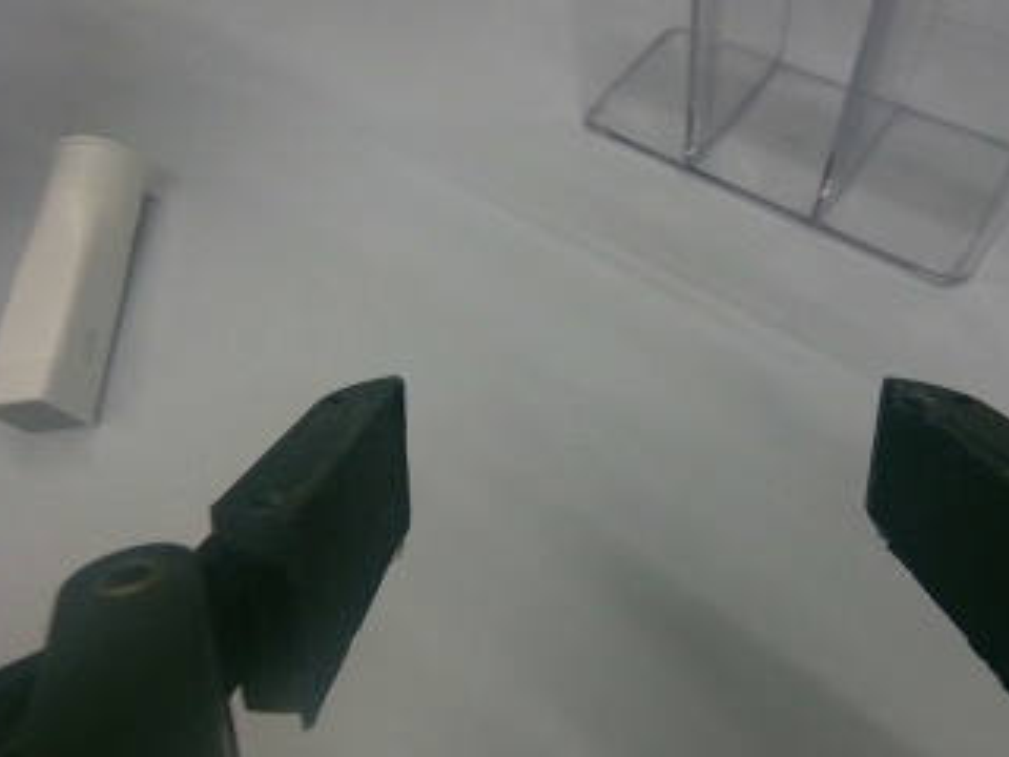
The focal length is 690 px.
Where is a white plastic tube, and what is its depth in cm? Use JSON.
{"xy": [39, 389], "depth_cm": 17.2}
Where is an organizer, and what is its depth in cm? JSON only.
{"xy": [928, 74], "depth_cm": 15.9}
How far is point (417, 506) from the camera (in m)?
0.167
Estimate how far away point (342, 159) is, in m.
0.229
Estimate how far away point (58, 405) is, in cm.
17.6
